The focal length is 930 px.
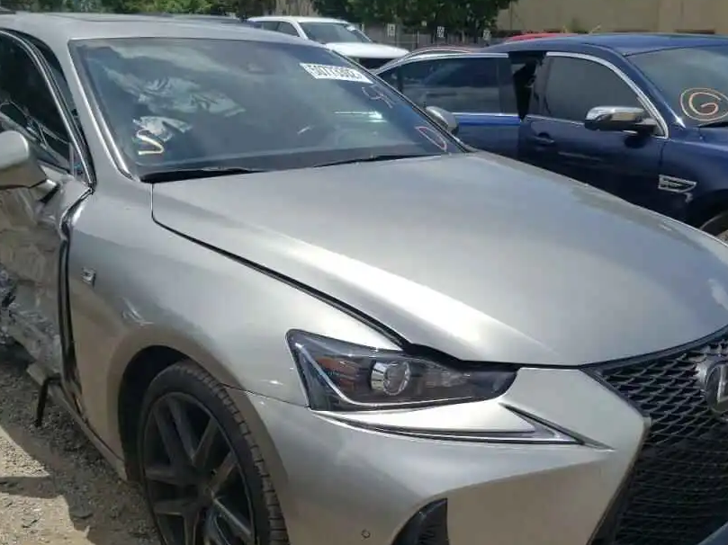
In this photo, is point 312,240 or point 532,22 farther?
point 532,22

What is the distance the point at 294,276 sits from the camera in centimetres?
234

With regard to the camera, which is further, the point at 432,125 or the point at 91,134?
the point at 432,125

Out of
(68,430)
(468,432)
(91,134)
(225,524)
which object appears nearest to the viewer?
(468,432)

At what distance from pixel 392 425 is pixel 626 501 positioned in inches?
22.6

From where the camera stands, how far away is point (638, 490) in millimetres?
2172

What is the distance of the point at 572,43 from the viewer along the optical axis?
238 inches

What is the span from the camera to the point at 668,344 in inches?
89.7

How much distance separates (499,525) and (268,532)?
0.57 metres

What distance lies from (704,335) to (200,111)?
1833 millimetres

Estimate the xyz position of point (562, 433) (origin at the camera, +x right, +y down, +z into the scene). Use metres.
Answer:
(0.44, 0.36, 2.07)

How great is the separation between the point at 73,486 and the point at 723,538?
2203 millimetres

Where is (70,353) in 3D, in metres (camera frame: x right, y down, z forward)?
(-0.97, 0.27, 3.02)

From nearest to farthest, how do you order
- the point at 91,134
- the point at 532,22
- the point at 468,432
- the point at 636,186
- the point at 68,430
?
the point at 468,432 → the point at 91,134 → the point at 68,430 → the point at 636,186 → the point at 532,22

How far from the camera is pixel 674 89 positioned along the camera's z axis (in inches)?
213

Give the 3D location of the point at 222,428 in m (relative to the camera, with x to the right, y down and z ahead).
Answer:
(-0.35, 0.39, 2.30)

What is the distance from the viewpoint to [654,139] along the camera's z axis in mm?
5232

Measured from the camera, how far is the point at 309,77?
12.1ft

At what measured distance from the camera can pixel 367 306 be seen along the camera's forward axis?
222 cm

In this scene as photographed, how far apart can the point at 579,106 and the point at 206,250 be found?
151 inches

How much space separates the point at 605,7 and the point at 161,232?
46.7m

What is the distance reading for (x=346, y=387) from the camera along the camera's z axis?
2.13 m

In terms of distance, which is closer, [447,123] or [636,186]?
[447,123]
